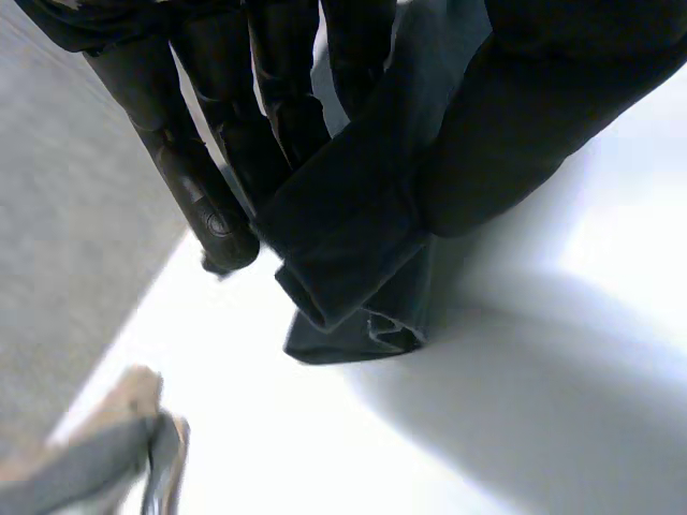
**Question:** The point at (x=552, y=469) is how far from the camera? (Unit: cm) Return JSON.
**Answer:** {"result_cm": 18.4}

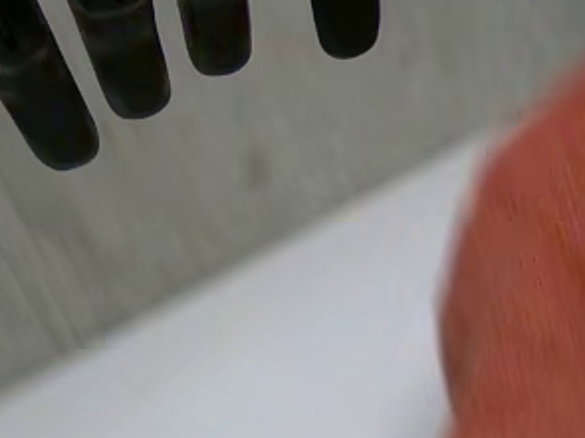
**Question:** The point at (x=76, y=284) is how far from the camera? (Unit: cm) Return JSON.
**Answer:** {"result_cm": 62.7}

